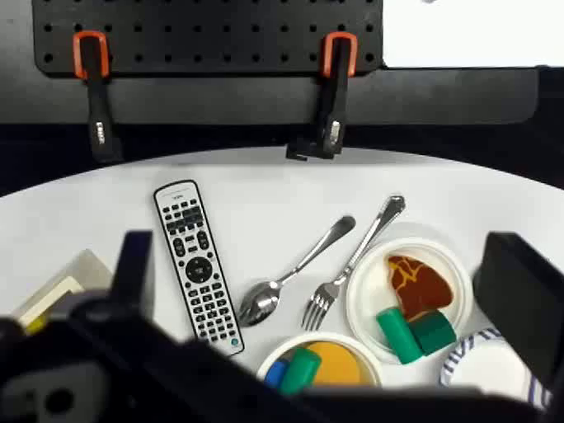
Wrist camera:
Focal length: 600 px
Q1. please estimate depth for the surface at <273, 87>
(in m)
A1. 0.571 m

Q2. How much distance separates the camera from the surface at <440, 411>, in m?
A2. 0.097 m

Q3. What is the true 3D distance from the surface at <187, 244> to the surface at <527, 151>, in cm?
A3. 115.5 cm

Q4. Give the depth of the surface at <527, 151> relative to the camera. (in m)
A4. 1.564 m

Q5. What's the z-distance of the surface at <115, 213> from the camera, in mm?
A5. 659 mm

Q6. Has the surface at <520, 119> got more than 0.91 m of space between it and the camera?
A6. No

